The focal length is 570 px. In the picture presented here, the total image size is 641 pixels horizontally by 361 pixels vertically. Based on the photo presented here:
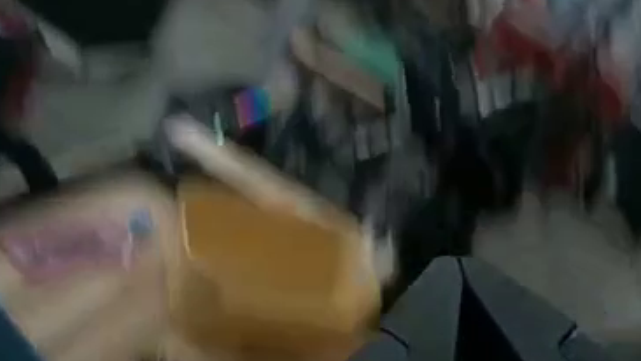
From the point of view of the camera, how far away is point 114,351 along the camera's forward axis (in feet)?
1.633

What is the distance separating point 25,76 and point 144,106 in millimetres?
856

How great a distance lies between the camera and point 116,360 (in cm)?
49.0

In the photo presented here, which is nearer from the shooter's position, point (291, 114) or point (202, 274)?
point (202, 274)

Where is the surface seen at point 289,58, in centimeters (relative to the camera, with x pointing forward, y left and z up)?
(182.9, 8.9, 38.3)

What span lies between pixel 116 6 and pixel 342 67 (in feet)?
5.305

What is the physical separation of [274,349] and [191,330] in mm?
83

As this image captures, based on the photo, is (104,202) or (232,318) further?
(104,202)

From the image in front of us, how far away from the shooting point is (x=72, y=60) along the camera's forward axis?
3055 mm

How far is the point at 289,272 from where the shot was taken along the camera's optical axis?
2.251 ft

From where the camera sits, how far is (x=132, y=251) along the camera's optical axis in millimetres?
614

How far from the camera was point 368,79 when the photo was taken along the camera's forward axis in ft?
6.463

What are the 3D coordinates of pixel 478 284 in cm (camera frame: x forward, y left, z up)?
(8.7, -2.5, -1.7)

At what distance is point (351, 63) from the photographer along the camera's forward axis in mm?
2035

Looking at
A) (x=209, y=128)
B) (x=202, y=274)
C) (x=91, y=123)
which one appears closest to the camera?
(x=202, y=274)

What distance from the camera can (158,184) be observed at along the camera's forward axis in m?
0.741

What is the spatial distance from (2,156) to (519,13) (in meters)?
3.559

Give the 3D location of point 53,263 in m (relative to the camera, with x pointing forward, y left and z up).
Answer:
(0.553, 0.237, -0.075)

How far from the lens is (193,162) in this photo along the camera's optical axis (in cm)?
80.5

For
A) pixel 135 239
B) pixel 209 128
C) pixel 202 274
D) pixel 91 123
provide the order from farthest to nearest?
1. pixel 91 123
2. pixel 209 128
3. pixel 135 239
4. pixel 202 274

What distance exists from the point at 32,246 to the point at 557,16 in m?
3.715

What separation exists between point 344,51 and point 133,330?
1731 mm

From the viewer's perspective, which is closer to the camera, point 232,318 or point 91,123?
point 232,318
